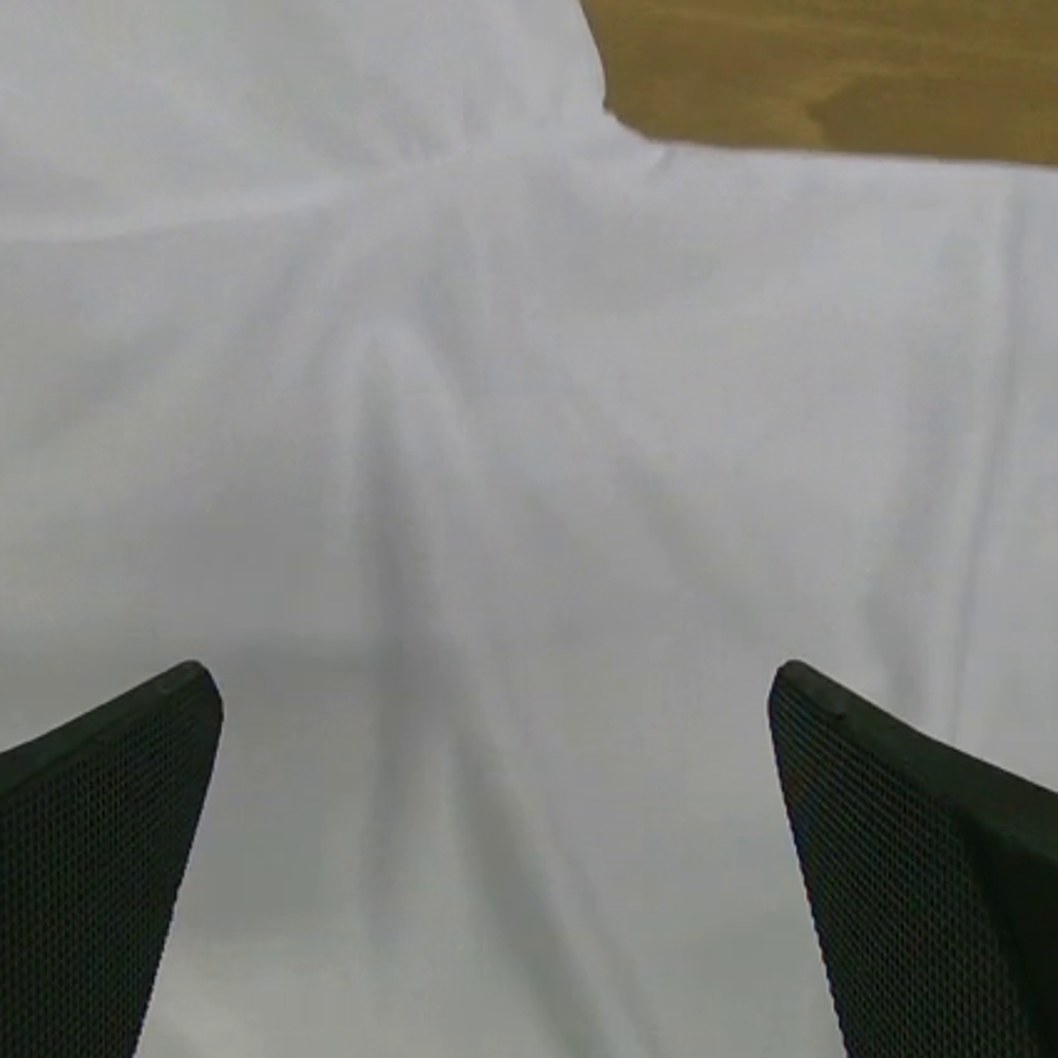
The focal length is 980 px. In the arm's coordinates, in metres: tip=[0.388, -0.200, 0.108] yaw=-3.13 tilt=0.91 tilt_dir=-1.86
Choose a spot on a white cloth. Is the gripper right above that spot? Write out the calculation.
White cloth: at (242, 314)
Spot straight below the gripper: (367, 635)
Gap right in the image ≈ -0.028 m
Gap up in the image ≈ 0.074 m
Image right, in the arm's axes = (cos(yaw), sin(yaw)) = (cos(-3.13), sin(-3.13)) = (-1.000, -0.012)
Image up, in the arm's axes = (-sin(yaw), cos(yaw)) = (0.012, -1.000)
Move = gap right × image right + gap up × image up = -0.028 × (-1.000, -0.012) + 0.074 × (0.012, -1.000) = (0.029, -0.074) m
Target = tip + move = (0.388, -0.200) + (0.029, -0.074) = (0.417, -0.274) m
Distance to move = √(0.029² + (-0.074)²) = 0.079 m
Lined up (within 0.02 m)? 0.079 ≥ 0.02, so no
